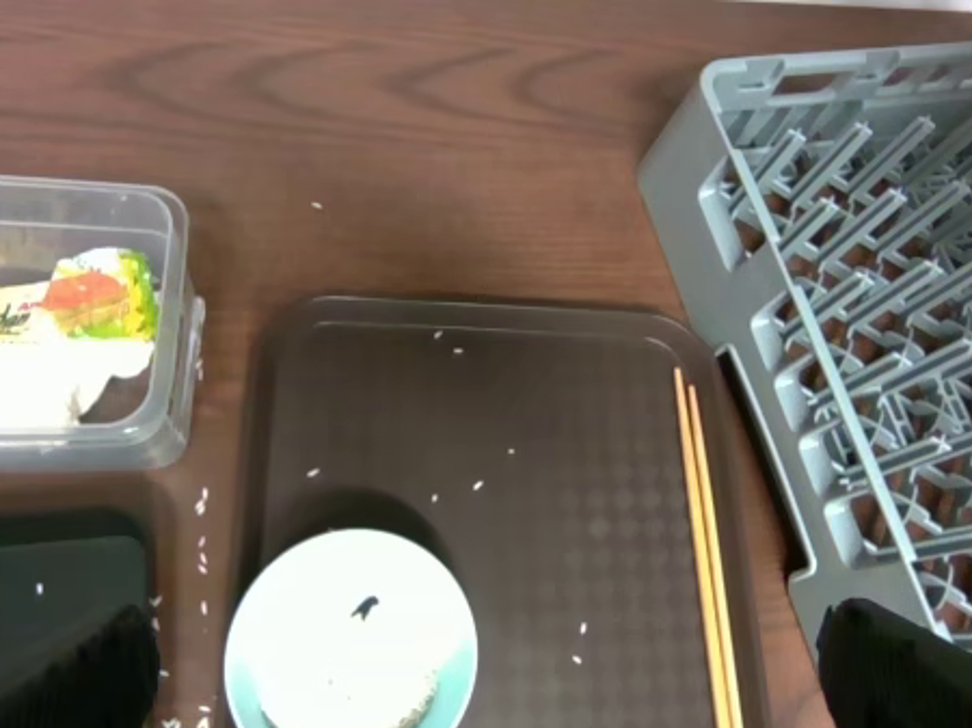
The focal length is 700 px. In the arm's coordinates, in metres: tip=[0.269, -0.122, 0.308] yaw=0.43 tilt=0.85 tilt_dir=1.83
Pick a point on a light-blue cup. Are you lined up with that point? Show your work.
Light-blue cup: at (353, 547)
Going straight down, the gripper lands at: (375, 659)
Error right in the picture ≈ -0.016 m
Error up in the picture ≈ 0.055 m
Picture right, in the arm's axes = (cos(yaw), sin(yaw)) = (cos(0.43), sin(0.43)) = (0.909, 0.417)
Picture up, in the arm's axes = (-sin(yaw), cos(yaw)) = (-0.417, 0.909)
Move = error right × picture right + error up × picture up = -0.016 × (0.909, 0.417) + 0.055 × (-0.417, 0.909) = (-0.037, 0.043) m
Target = tip + move = (0.269, -0.122) + (-0.037, 0.043) = (0.232, -0.079) m
Distance to move = √((-0.037)² + 0.043²) = 0.057 m
Lined up (within 0.02 m)? 0.057 ≥ 0.02, so no
